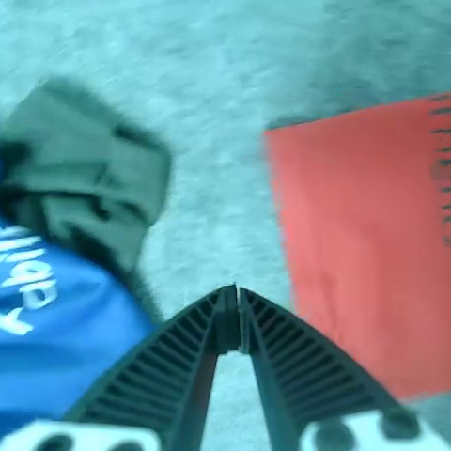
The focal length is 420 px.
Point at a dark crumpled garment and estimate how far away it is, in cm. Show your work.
Position in the image: (85, 179)
Opposite edges: (2, 128), (158, 218)
Span in pixels = √((158 - 2)² + (218 - 128)²) = 180 px
Real span ≈ 8.5 cm
Depth = focal length × real span / span in pixels = 420 × 8.5 / 180 = 19.8 cm
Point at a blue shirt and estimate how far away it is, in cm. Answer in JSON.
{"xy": [28, 320], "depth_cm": 19.4}
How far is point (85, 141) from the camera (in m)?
0.20
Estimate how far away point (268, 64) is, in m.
0.20
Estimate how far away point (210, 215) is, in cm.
22.0
